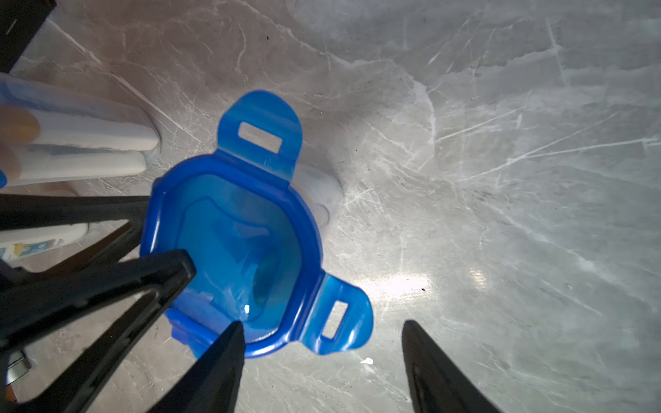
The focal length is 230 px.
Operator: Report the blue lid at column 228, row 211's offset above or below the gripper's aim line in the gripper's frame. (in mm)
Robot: up 40
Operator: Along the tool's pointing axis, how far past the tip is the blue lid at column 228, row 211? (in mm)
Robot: 24
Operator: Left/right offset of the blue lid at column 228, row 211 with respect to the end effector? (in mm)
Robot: left 41
